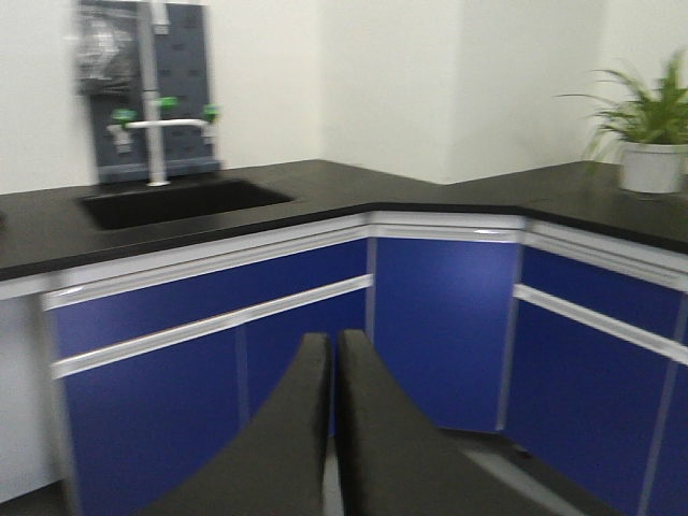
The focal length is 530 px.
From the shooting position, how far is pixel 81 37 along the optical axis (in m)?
1.531

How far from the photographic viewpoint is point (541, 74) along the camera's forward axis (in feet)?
5.588

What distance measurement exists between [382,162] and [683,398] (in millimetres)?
1089

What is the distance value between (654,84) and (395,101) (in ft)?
2.702

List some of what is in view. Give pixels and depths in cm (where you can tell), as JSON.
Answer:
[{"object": "tap", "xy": [156, 119], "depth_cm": 164.5}, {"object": "potted plant", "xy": [650, 133], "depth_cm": 139.8}, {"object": "black countertop", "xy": [324, 188]}]

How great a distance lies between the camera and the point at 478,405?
151.4 cm

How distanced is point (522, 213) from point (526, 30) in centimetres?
64.3

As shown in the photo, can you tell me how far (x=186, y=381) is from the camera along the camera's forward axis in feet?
4.050

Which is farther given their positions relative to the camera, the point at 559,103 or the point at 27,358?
the point at 559,103

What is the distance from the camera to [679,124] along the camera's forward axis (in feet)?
4.481

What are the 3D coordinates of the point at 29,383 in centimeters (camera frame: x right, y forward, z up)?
(-77.7, 137.2, -38.3)

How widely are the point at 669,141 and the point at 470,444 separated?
1007 millimetres

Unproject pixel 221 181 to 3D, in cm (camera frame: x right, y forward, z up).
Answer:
(-34.1, 164.4, 16.5)

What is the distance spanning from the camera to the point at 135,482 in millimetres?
1229

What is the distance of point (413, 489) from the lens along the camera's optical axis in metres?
0.062

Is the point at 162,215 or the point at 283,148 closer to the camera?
the point at 162,215

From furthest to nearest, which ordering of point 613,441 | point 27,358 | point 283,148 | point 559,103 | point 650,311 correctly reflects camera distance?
point 283,148, point 559,103, point 27,358, point 613,441, point 650,311

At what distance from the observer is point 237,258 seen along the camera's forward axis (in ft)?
4.033
